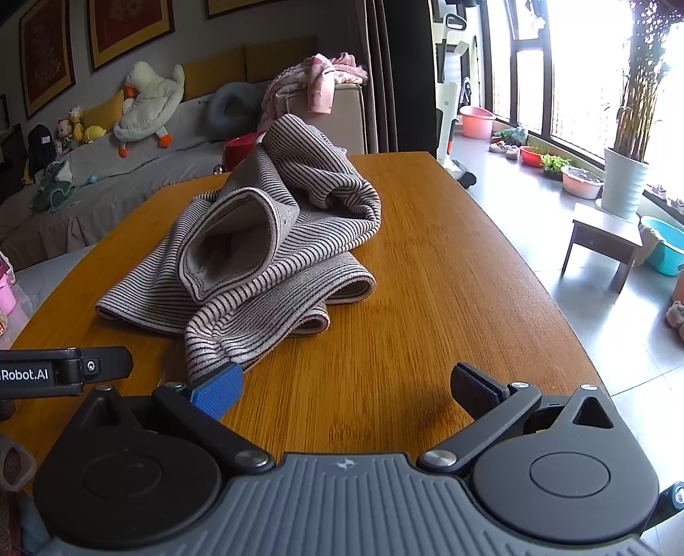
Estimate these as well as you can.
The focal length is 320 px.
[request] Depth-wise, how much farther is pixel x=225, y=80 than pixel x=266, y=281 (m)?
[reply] 1.202 metres
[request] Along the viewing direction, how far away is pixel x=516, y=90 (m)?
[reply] 2.589 metres
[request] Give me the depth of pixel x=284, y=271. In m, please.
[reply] 0.197 metres
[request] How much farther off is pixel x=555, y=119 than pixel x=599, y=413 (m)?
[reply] 2.072 metres
